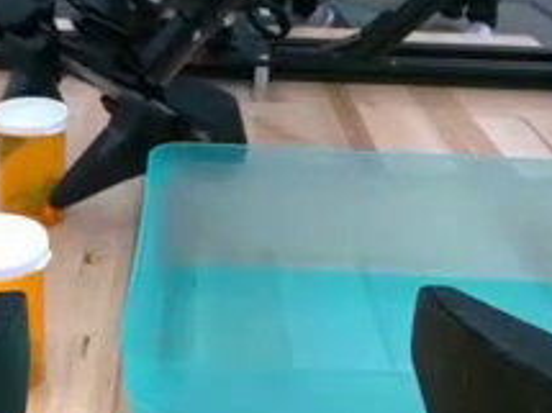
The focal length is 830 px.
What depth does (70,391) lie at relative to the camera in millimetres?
357

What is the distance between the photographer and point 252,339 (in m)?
0.40

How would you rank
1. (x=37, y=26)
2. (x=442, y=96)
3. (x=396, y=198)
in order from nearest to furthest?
(x=396, y=198) < (x=37, y=26) < (x=442, y=96)

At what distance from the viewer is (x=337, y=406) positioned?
28.1 cm

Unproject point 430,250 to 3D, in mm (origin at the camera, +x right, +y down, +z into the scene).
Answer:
(79, 23, 457)

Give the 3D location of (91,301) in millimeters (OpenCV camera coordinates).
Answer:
(-95, 49, 418)

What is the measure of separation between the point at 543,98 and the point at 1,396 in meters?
0.74

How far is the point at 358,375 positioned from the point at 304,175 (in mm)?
160

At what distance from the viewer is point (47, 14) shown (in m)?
0.50

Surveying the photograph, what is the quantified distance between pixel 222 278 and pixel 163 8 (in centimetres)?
14.9

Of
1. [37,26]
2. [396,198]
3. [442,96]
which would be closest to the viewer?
[396,198]

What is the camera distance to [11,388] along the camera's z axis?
92 mm

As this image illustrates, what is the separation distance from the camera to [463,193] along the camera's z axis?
1.462ft

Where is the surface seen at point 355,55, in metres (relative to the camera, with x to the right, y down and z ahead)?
(0.069, -0.137, 0.766)

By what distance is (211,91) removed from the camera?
0.47 meters

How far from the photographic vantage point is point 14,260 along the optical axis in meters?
0.32

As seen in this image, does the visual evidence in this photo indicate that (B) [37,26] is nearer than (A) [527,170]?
No

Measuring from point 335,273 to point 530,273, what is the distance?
0.354ft

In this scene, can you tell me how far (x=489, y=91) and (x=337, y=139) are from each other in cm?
20.9

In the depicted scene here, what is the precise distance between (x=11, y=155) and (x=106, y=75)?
7.4cm

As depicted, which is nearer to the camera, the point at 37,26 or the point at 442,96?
the point at 37,26

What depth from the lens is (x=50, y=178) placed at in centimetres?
46.1
